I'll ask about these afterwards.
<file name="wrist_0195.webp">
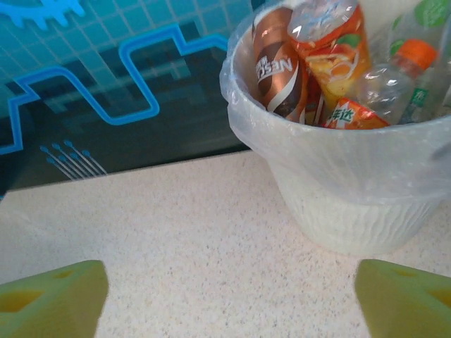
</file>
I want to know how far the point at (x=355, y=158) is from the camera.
The camera depth at the point at (x=355, y=158) is 20.4 cm.
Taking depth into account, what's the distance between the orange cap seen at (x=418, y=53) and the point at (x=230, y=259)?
Measured in 3D, the distance from the orange cap seen at (x=418, y=53) to the point at (x=230, y=259) is 38.7 cm.
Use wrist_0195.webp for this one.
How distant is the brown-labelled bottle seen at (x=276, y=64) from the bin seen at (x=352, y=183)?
Taking depth into account, the bin seen at (x=352, y=183) and the brown-labelled bottle seen at (x=276, y=64) are 14.2 cm apart.
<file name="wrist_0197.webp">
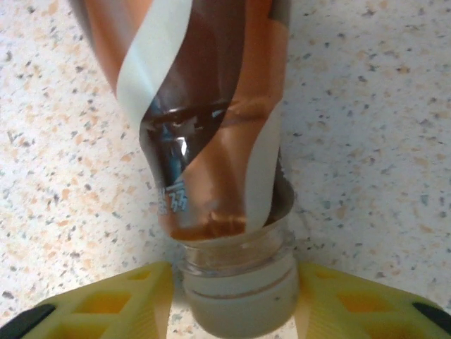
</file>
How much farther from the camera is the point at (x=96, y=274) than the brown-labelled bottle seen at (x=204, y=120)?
Taking the brown-labelled bottle seen at (x=204, y=120) as the reference, the point at (x=96, y=274) is farther away by 4.2 cm.
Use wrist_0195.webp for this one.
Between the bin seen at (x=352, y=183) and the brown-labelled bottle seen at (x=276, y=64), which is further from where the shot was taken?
Between the brown-labelled bottle seen at (x=276, y=64) and the bin seen at (x=352, y=183), the one lying at greater depth is the brown-labelled bottle.
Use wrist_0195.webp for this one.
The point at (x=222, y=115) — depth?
The point at (x=222, y=115) is at a depth of 55.4 cm.
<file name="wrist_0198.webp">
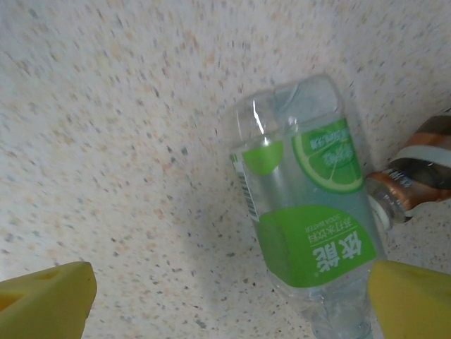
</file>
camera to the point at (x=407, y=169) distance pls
The picture puts the point at (x=407, y=169) at a depth of 17.0 cm.
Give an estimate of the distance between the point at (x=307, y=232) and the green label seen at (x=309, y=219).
The segment joining the point at (x=307, y=232) and the green label seen at (x=309, y=219) has a length of 0.6 cm.
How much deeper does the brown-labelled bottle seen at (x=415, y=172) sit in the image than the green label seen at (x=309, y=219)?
The distance from the camera to the brown-labelled bottle seen at (x=415, y=172) minus the distance to the green label seen at (x=309, y=219) comes out to 4.0 cm.
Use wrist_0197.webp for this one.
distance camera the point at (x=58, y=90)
In camera coordinates, the point at (x=58, y=90) has a depth of 10.5 cm.
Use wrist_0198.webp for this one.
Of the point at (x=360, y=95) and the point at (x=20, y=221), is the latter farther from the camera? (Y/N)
N
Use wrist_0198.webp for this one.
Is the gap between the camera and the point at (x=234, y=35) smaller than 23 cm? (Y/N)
Y
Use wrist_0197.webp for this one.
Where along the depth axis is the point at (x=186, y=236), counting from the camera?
The range from the camera to the point at (x=186, y=236) is 6.6 cm.
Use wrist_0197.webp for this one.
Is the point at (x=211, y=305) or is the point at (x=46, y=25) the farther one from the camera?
Given the point at (x=211, y=305) and the point at (x=46, y=25), the farther one from the lens is the point at (x=46, y=25).
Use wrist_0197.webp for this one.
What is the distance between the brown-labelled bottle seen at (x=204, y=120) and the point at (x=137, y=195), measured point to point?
The direct distance between the brown-labelled bottle seen at (x=204, y=120) and the point at (x=137, y=195) works out to 5.4 cm.
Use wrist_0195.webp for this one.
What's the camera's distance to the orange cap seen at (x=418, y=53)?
The estimated depth of the orange cap seen at (x=418, y=53) from the camera is 23.9 cm.
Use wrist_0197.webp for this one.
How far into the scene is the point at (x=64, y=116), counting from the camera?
The camera depth at the point at (x=64, y=116) is 10.4 cm.
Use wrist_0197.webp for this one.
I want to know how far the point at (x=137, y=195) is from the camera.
The point at (x=137, y=195) has a depth from the camera of 10.0 cm.
